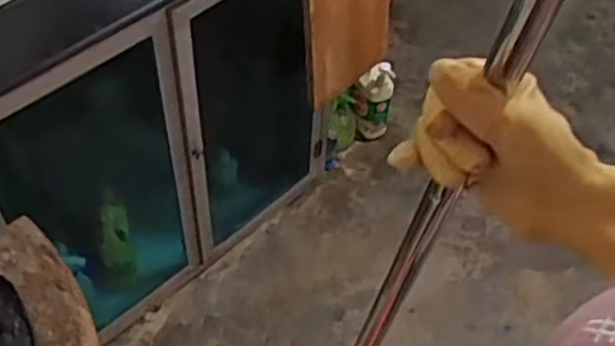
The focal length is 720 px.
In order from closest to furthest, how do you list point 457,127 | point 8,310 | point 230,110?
point 457,127 < point 8,310 < point 230,110

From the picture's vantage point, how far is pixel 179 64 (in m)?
1.231

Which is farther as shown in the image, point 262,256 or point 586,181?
point 262,256

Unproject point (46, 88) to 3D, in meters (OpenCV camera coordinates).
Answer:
(-0.363, -0.118, 0.984)

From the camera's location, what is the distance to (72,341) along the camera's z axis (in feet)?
2.950

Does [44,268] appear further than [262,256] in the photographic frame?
No

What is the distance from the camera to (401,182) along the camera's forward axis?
1.947 m

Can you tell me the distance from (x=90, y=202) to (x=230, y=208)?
1.201ft

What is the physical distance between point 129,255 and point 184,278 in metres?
0.149

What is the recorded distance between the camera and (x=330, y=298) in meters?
1.676

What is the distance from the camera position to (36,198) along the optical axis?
1.774m

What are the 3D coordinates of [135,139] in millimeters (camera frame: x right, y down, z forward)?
(-445, -86, 1835)

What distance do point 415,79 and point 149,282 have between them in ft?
3.445

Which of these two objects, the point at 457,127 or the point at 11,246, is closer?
the point at 457,127

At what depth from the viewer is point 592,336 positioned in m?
0.313

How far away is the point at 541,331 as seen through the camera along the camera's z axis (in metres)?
1.661

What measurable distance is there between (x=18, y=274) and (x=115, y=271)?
1.685 feet

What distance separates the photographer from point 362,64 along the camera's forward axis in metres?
1.589

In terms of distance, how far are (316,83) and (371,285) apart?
0.519 metres

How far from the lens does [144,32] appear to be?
111.9cm

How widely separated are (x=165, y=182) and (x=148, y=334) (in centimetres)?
46.4

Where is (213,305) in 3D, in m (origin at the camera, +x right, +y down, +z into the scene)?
(-0.217, 0.307, 1.642)

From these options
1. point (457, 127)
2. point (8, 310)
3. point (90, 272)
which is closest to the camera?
point (457, 127)
